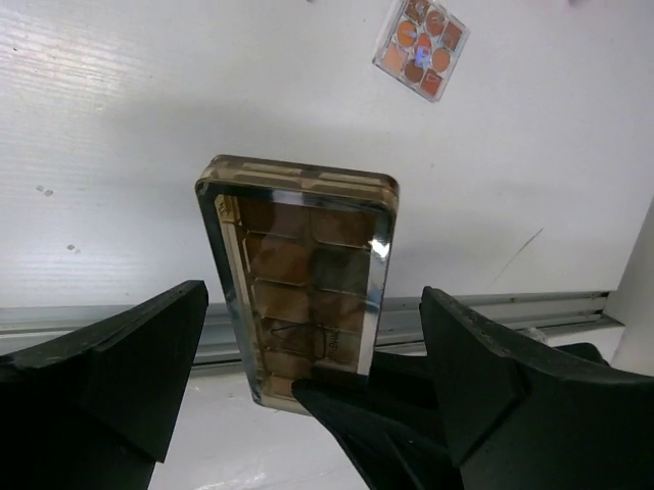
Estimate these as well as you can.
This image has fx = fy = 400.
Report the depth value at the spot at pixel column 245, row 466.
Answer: 39.0cm, roughly.
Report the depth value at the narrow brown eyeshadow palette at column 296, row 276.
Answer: 13.1cm, roughly.
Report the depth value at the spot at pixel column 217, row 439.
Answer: 36.6cm, roughly.
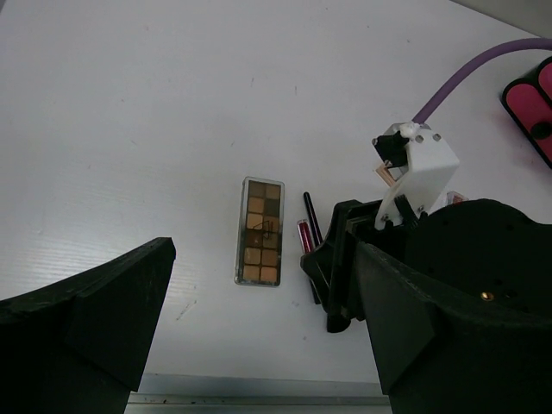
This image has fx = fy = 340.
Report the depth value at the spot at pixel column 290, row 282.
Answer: 40.4cm, roughly.
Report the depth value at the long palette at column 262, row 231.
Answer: 40.5cm, roughly.
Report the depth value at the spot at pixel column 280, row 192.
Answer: 42.6cm, roughly.
